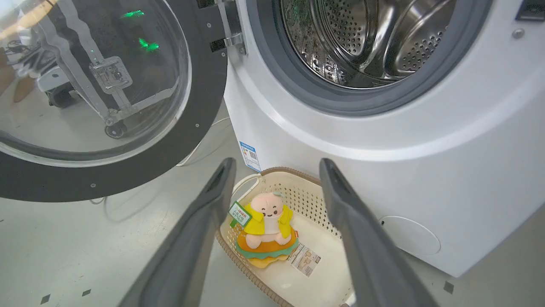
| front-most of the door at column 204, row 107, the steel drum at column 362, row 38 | The door |
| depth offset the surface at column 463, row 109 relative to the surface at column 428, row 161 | -2 inches |
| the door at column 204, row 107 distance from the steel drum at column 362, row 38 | 20 inches |
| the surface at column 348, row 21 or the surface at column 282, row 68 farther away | The surface at column 348, row 21 |
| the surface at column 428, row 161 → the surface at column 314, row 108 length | 8 inches |
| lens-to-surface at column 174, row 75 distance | 16 inches |
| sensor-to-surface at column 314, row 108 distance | 16 inches |
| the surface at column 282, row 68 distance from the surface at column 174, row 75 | 8 inches |
